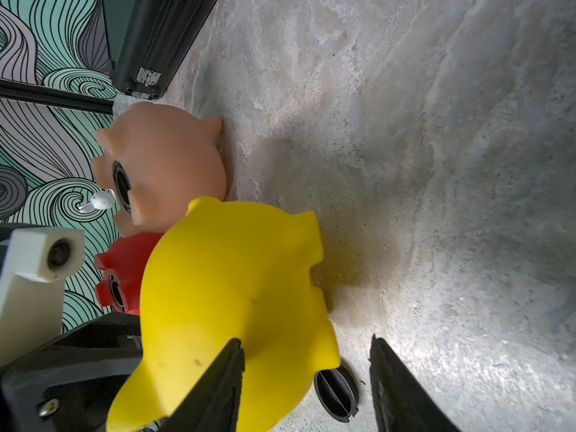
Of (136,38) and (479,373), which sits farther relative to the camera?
(136,38)

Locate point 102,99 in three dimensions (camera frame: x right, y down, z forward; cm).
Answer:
(-54.2, -31.9, 73.3)

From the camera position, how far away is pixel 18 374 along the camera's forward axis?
0.447ft

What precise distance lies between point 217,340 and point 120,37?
0.381 metres

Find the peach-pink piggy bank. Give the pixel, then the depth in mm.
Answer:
[169, 165], 207 mm

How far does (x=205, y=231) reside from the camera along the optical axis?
0.399 ft

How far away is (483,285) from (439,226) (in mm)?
31

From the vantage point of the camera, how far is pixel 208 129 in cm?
25.0

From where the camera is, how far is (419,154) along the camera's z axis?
127 mm

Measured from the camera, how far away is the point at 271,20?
202mm

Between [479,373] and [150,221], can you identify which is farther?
[150,221]

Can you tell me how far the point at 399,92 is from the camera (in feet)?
0.433

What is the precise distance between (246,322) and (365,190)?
0.099m

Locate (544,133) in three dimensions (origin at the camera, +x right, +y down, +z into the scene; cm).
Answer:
(10.4, -3.1, 9.2)

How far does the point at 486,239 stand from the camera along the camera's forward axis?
0.109 meters

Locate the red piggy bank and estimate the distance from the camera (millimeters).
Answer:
(124, 269), 283 millimeters

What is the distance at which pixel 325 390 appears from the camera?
18.1 centimetres

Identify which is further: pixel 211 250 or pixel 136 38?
pixel 136 38

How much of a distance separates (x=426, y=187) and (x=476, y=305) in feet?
0.193
